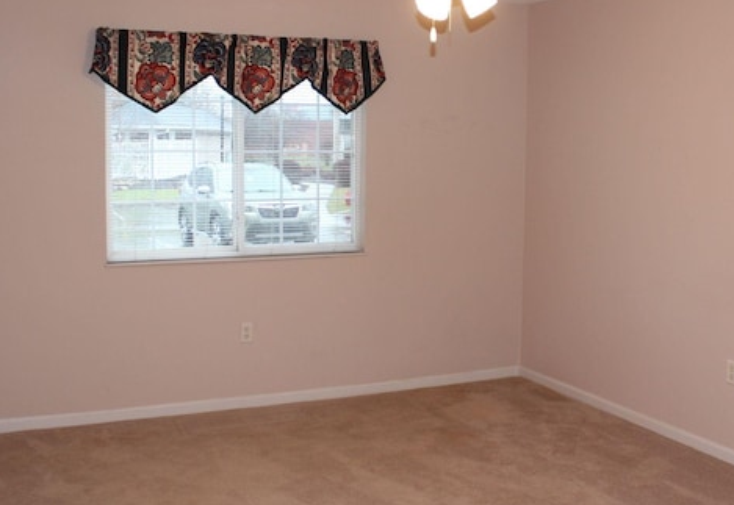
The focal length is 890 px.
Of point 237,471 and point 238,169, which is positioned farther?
point 238,169

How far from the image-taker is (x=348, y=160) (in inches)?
206

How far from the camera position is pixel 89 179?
15.1 ft

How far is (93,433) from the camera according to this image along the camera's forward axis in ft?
15.1

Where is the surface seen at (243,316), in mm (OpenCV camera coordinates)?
(-696, 360, 5023)

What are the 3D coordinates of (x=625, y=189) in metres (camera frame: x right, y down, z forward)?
(1.41, -0.34, 4.82)

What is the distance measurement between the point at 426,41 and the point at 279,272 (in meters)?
1.63

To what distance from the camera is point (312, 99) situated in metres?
5.08

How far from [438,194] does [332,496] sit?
217 cm

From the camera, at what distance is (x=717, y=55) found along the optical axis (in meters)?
4.18

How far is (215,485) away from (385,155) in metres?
2.19

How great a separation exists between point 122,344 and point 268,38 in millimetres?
1842

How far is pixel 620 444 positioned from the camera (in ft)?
14.7

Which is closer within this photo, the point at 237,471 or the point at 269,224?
the point at 237,471

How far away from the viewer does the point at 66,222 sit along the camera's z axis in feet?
15.0

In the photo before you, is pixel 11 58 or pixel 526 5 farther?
pixel 526 5

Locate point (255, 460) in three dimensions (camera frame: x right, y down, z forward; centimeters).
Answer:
(-53, 98, 425)

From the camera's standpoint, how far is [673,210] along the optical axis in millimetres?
4497

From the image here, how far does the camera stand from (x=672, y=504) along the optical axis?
3773 mm

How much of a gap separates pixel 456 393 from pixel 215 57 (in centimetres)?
241

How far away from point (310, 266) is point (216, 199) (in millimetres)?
665
